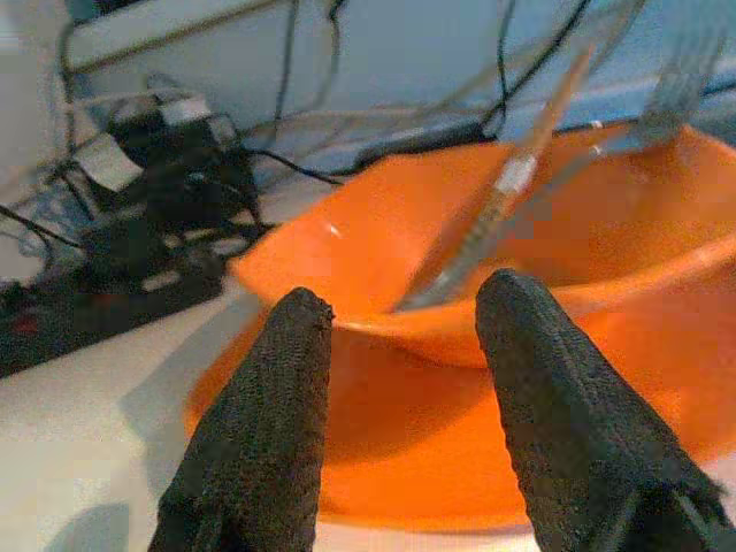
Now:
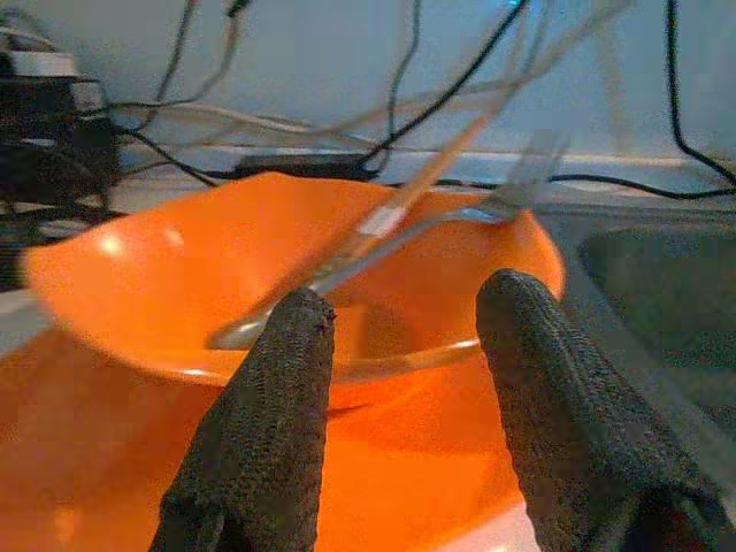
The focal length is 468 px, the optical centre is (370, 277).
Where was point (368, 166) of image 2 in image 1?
[486, 131]
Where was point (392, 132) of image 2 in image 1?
[506, 91]
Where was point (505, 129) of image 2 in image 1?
[630, 55]
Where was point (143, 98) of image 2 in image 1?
[264, 119]
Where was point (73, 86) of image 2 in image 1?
[208, 124]
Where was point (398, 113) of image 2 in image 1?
[509, 68]
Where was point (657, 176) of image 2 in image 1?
out of view
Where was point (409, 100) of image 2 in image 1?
[520, 52]
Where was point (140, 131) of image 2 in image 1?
[268, 149]
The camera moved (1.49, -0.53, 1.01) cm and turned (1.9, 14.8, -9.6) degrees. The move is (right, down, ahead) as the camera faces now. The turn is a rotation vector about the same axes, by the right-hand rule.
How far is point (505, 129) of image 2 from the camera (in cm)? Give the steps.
In image 1: (630, 55)
Lens distortion: small
Corrected for the turn = (630, 55) rotated by (-1.9, -14.8, 9.6) degrees = (514, 127)
Shift in x = 514 − 505 = 9 px, too small to triangulate
Estimated depth ≈ 47.6 cm
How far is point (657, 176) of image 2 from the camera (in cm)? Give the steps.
In image 1: out of view, so can't triangulate
Estimated depth ≈ 47.3 cm
